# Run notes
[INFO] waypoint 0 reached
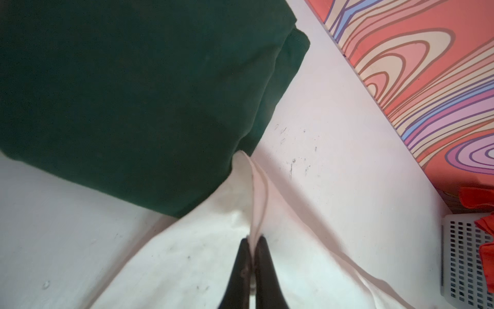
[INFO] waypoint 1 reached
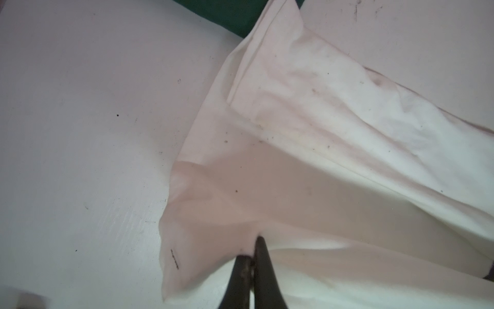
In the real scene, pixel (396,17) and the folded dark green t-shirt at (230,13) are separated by 19.4 cm, point to point.
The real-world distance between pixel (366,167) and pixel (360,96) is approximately 7.3 cm.
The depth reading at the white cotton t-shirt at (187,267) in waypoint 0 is 13.7 cm.
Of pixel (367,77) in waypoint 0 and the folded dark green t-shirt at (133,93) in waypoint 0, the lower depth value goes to the folded dark green t-shirt at (133,93) in waypoint 0.
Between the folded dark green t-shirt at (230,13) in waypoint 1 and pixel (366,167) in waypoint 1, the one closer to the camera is the folded dark green t-shirt at (230,13) in waypoint 1.
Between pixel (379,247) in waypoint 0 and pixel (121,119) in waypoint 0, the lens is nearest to pixel (121,119) in waypoint 0.
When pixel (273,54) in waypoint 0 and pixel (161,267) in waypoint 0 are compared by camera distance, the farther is pixel (273,54) in waypoint 0.
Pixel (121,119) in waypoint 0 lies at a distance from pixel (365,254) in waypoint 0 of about 35.3 cm.
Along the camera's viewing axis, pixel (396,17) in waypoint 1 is 19.8 cm out.
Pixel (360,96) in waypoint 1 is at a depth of 19.1 cm.
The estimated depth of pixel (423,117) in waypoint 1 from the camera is 20.1 cm.
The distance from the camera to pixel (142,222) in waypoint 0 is 12.8 cm.
